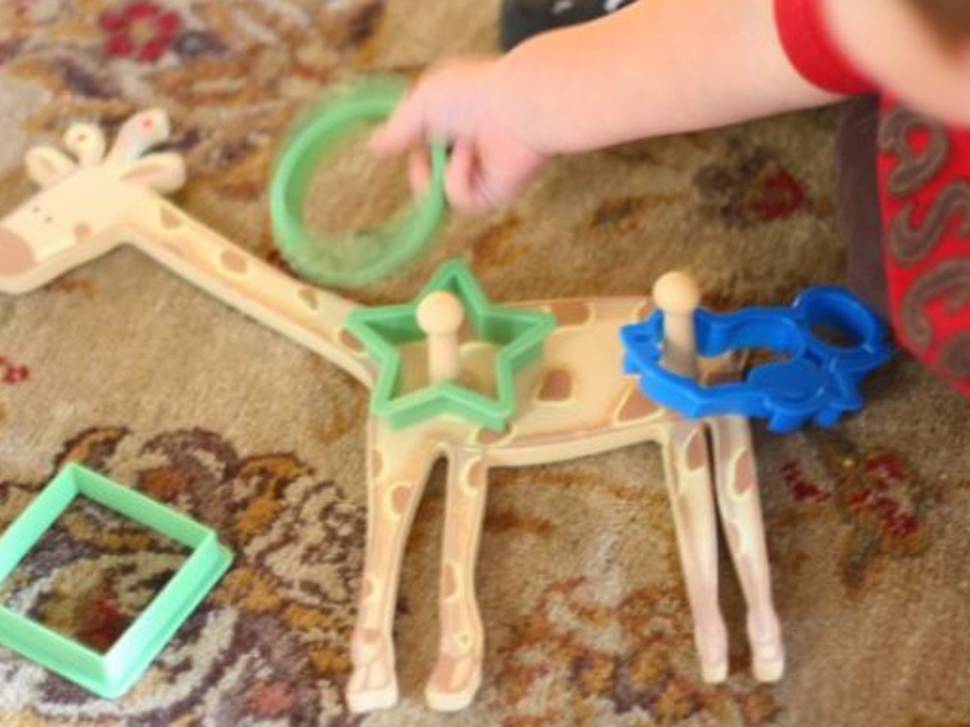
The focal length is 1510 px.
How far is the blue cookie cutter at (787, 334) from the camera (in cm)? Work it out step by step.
Edge pixels: (627, 373), (887, 334)
Physical size across the line of sight ≈ 14.8 cm
Size in pixels = sqrt((887 - 627)^2 + (373 - 334)^2) = 263 px
Depth = focal length * physical size / size in pixels = 1510 * 14.8 / 263 = 85.0 cm
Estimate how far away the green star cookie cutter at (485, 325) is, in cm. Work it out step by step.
Edge pixels: (345, 322), (556, 322)
Physical size across the line of sight ≈ 12.0 cm
Size in pixels = 556 - 345 = 211 px
Depth = focal length * physical size / size in pixels = 1510 * 12.0 / 211 = 85.9 cm
